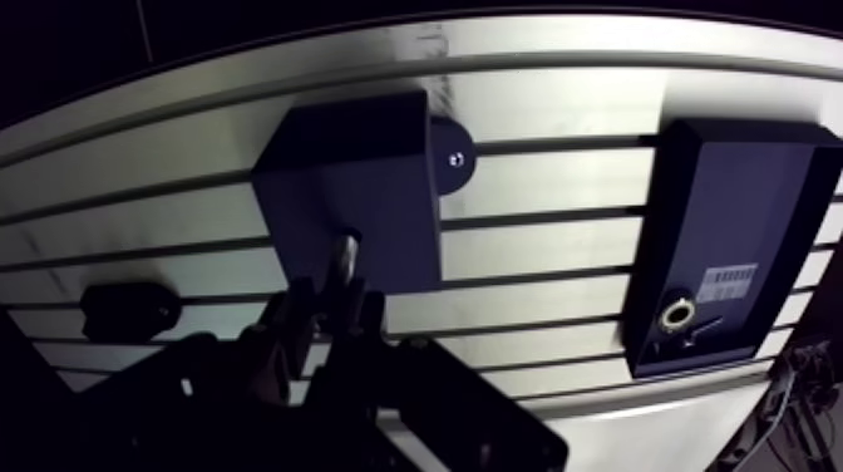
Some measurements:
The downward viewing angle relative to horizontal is 52 deg.
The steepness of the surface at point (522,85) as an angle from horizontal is 0 deg.
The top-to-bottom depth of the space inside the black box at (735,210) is 1.0 inches.
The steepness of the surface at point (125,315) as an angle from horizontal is 41 deg.
